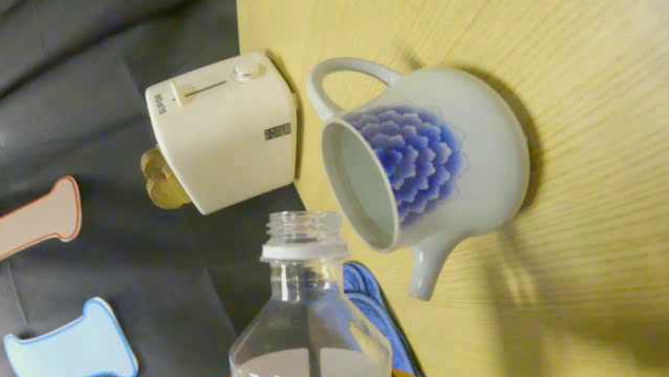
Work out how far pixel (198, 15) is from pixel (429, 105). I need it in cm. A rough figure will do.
53cm.

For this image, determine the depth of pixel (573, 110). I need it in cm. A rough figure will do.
11cm.

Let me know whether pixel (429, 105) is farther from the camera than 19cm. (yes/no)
No.

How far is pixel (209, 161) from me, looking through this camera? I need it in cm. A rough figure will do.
37cm.

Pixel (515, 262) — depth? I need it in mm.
180mm.

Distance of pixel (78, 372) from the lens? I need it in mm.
356mm.

